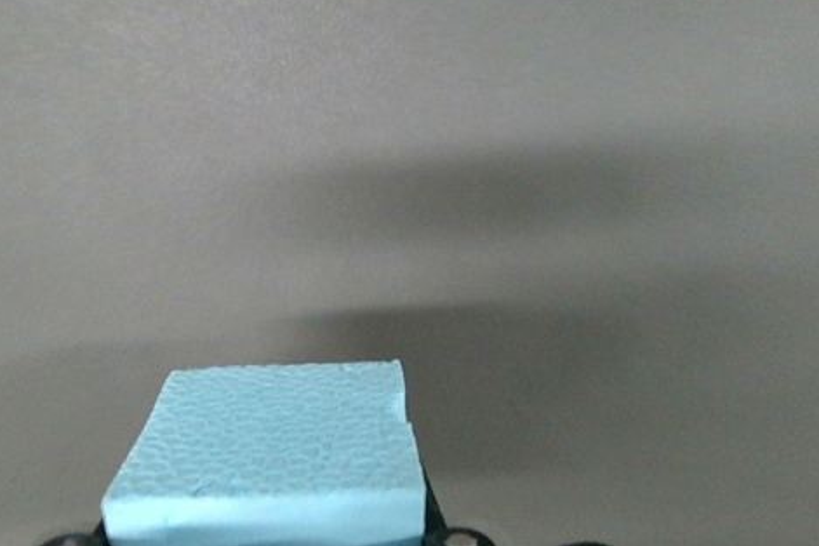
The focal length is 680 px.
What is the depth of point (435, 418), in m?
0.27
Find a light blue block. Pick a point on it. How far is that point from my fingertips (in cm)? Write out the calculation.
Where the fingertips would meet: pixel (284, 516), depth: about 16.4 cm
Light blue block: pixel (265, 501), depth: about 11.2 cm
Forward = object depth - fingertip depth = 11.2 - 16.4 = -5.2 cm
Right of the fingertips: about 0.0 cm
Down from the fingertips: about -2.2 cm
Straight-line distance = sqrt(forward^2 + right^2 + down^2) = sqrt((-5.2)^2 + 0.0^2 + (-2.2)^2) = 5.6 cm
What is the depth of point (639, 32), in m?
0.23
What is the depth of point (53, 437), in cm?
27.7
